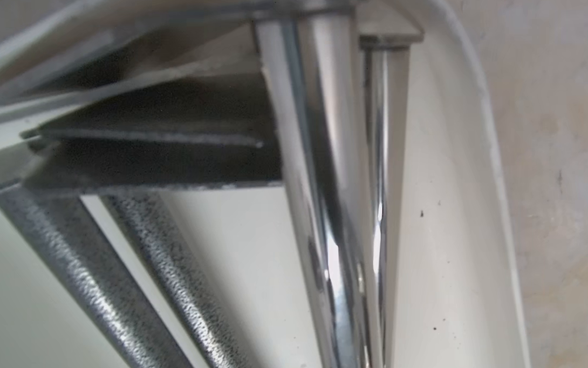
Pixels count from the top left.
Find how much deeper point x=233, y=339 is than point x=13, y=213 in this image. (in centimeters) Tell me briefly.
Approximately 7.1 cm.
For point x=480, y=356 and point x=562, y=70, which is farther from the camera? Tell me briefly.
Point x=480, y=356 lies farther out.
what is distance of point x=279, y=276 to the camera
(in centimeters) Tell me briefly.
I'd estimate 21.1 cm.
What is the distance between point x=279, y=276 and point x=480, y=356, measured point to point, in centimeters? Tell me briefly.
It comes to 13.4 cm.
Point x=56, y=365 is less than 50 cm from camera, true? Yes or no?
yes
How far away does point x=9, y=299 sit from the point where this was shot, in centimeters? Tell me briefly.
Maybe 20.8 cm.
Distance between point x=13, y=213 and point x=56, y=365 please
(in centimeters) Tell me briefly.
roughly 12.2 cm
